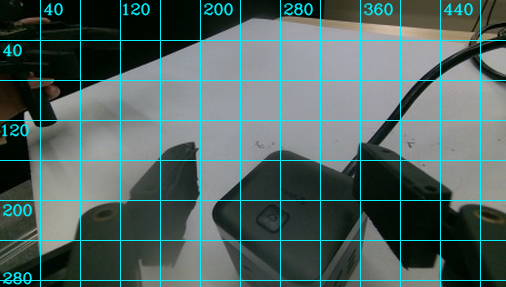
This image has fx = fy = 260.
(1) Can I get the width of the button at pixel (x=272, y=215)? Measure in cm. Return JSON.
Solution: {"answer_cm": 1.0}
